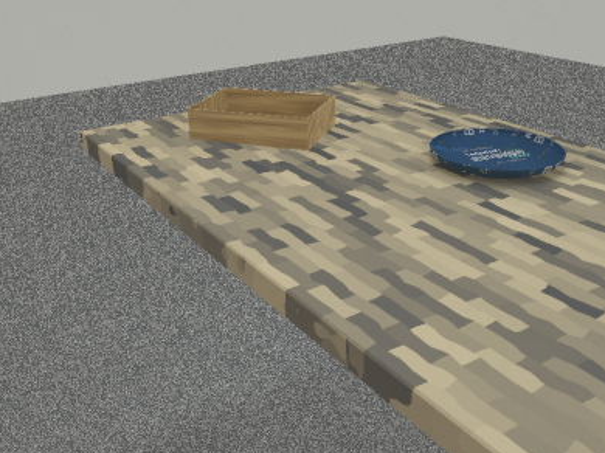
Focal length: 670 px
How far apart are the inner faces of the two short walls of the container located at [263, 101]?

0.17m

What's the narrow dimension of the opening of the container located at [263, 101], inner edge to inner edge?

0.12m

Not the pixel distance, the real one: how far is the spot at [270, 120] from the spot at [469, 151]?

0.26m

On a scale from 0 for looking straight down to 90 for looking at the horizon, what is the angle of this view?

65 deg

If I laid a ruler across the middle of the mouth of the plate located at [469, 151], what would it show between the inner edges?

0.16m

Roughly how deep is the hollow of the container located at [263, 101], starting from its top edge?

0.04m

